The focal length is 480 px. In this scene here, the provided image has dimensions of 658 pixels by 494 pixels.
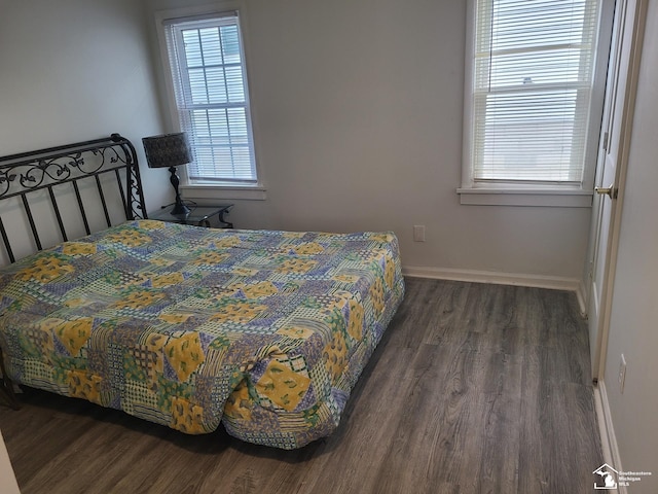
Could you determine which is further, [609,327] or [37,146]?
[37,146]

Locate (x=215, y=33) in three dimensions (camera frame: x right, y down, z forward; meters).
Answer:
(-0.87, -1.63, 3.71)

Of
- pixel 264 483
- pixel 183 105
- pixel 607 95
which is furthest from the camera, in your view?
pixel 183 105

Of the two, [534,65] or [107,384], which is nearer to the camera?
[107,384]

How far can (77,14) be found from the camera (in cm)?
320

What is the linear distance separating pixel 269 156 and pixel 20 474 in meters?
2.62

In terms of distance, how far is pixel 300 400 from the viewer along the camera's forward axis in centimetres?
184

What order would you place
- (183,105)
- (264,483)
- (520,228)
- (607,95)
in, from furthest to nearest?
1. (183,105)
2. (520,228)
3. (607,95)
4. (264,483)

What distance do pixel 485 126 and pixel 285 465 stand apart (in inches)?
97.4

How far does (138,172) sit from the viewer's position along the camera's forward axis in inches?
144

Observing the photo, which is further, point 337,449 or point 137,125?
point 137,125

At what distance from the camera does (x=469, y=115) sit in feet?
10.6

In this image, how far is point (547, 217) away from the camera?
3.24 m

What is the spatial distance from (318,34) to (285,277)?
1.88 meters

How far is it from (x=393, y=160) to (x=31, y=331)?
8.10ft

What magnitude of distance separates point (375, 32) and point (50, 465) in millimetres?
3070

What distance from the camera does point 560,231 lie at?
324 centimetres

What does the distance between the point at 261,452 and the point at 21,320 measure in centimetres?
132

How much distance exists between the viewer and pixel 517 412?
216cm

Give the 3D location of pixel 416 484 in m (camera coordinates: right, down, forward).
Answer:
(0.33, 0.89, 1.81)

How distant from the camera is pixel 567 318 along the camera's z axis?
9.61 ft

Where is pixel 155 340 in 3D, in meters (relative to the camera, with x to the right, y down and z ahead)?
(-0.72, 0.39, 2.02)

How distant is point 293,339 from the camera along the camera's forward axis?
192 centimetres
